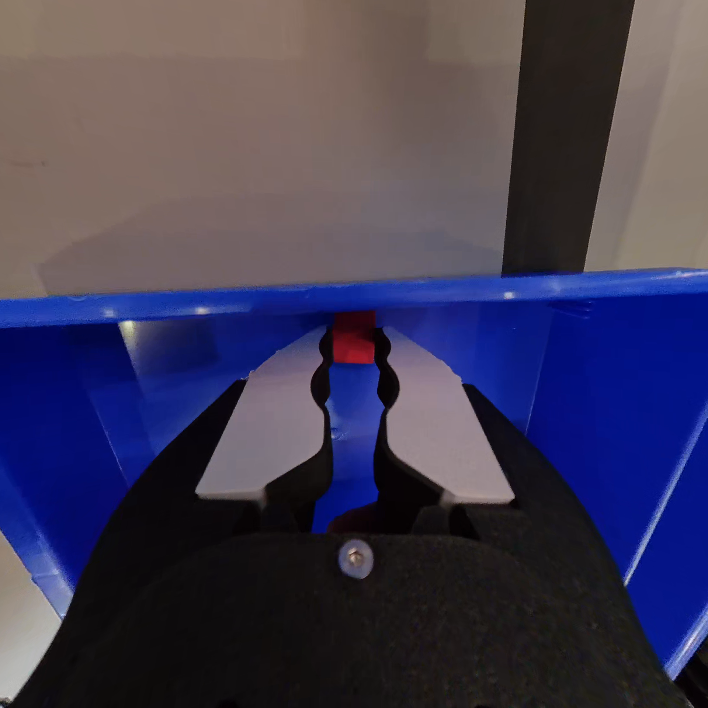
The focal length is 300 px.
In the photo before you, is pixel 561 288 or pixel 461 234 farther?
pixel 461 234

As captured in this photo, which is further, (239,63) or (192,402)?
(192,402)

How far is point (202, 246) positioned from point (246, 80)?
7.1cm

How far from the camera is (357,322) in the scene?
0.456 ft

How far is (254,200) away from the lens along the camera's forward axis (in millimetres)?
139

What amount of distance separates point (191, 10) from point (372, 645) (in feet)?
0.647

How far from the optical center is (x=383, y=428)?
3.05 inches

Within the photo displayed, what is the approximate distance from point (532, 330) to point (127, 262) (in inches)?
8.65

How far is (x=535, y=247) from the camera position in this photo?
0.160 m

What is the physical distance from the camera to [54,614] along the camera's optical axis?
0.740 feet

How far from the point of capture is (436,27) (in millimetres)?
123

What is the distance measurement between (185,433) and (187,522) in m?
0.024

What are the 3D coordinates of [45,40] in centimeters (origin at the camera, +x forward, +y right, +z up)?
(11.2, -11.7, 11.9)

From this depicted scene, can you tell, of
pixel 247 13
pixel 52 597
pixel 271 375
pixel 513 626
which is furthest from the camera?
pixel 52 597

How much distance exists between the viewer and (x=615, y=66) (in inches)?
5.26

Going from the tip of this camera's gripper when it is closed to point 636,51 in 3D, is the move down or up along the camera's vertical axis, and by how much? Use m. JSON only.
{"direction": "up", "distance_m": 0.124}

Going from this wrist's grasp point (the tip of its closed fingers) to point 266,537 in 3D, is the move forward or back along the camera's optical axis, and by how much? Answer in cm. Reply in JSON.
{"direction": "back", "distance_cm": 9.1}

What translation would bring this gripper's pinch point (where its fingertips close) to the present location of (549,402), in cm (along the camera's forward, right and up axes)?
(3.9, 11.9, -4.0)

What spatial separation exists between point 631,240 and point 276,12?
0.202 meters

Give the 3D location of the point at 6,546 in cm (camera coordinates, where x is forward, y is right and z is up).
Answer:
(19.7, -23.1, -12.8)

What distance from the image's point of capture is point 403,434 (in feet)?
0.250

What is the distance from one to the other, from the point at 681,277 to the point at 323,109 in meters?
0.139

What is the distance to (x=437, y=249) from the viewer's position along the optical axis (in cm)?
15.6

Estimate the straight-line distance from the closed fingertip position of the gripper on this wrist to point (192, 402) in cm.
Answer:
10.5

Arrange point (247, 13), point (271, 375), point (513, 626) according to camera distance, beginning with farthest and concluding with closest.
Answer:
point (247, 13)
point (271, 375)
point (513, 626)

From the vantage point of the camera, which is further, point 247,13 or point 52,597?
point 52,597

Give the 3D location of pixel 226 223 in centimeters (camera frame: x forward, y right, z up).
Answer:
(14.2, -6.1, 6.2)
